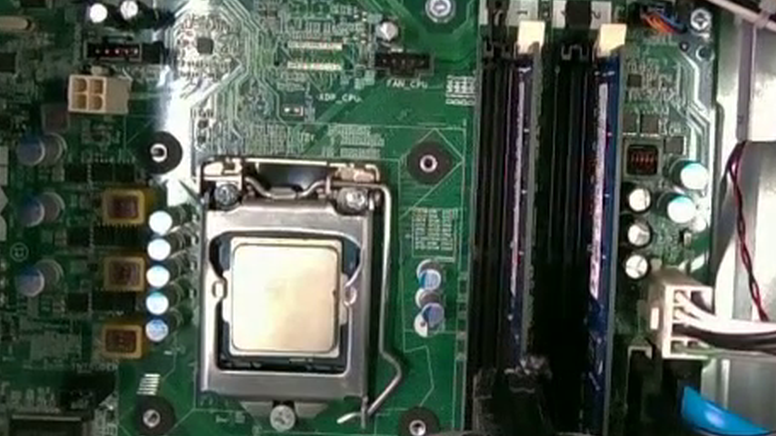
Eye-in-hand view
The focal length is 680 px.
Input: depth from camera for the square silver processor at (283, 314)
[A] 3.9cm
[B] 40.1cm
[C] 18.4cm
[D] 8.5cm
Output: C
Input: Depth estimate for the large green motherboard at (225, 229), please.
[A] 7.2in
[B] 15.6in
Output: A
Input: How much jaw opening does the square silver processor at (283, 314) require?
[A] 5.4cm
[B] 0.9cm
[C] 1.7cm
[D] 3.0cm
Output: D
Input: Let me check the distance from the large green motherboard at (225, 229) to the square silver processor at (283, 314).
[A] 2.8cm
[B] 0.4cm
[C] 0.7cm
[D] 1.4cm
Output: A
